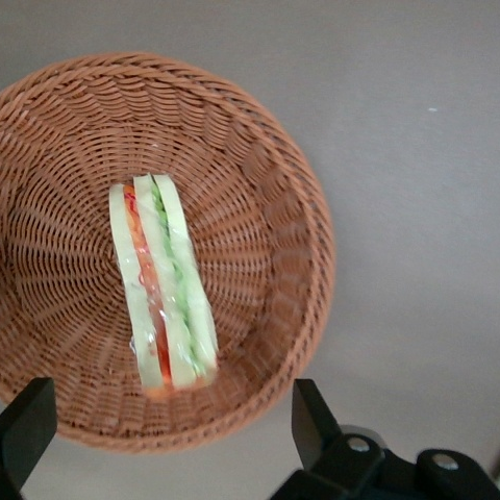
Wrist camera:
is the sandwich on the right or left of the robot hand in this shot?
Left
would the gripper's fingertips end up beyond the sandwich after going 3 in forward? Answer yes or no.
No
